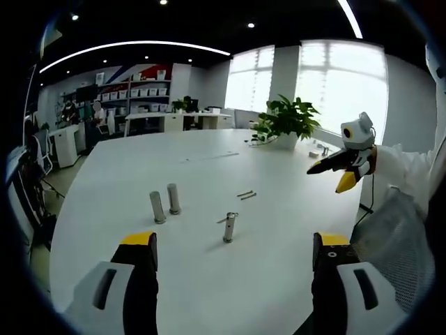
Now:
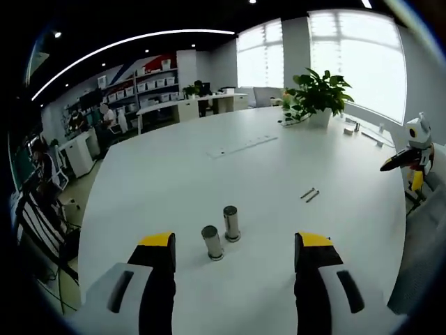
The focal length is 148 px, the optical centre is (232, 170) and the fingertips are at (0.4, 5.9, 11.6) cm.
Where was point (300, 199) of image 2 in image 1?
[236, 197]
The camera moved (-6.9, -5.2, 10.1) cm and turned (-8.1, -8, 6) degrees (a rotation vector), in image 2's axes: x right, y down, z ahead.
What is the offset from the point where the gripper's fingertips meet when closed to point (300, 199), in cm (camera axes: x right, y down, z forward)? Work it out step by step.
Match in image 1: (236, 197)
Lens distortion: too large to triangulate
Depth ≈ 28.4 cm
Right of the camera ≈ 14.3 cm
Down from the camera ≈ 6.1 cm
Offset = (right, down, depth) - fingertips = (14.3, 6.1, 28.4) - (0.4, 5.9, 11.6) = (13.9, 0.2, 16.8) cm
Between the fingers? no
